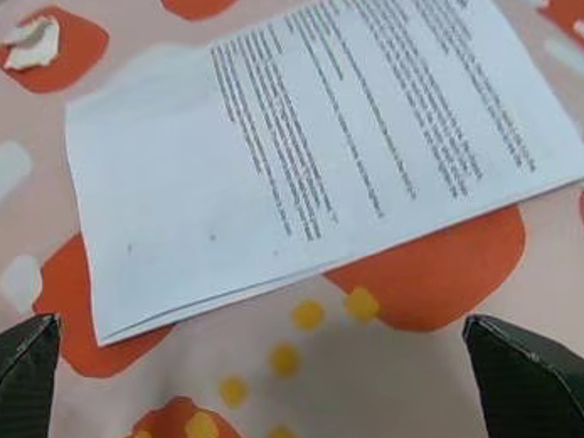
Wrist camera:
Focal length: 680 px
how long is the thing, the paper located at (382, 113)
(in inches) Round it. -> about 7 inches
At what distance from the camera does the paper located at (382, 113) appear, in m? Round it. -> about 0.23 metres
